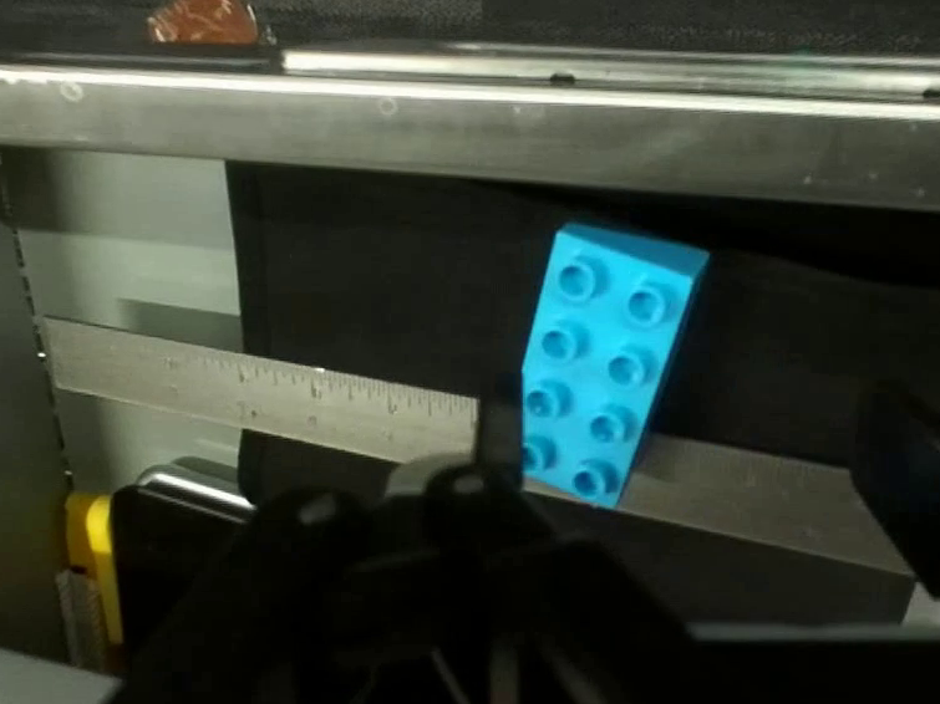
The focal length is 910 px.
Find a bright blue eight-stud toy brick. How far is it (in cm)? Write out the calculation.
Location: (594, 372)
Edge pixels: (544, 483), (636, 235)
Size in pixels = sqrt((636 - 544)^2 + (483 - 235)^2) = 265 px
Physical size: about 6.8 cm
Depth = focal length * physical size / size in pixels = 910 * 6.8 / 265 = 23.4 cm
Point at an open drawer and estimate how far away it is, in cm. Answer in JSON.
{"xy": [606, 139], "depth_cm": 17.9}
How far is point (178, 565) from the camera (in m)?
0.32
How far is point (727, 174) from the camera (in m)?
0.17
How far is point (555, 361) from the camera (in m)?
0.22
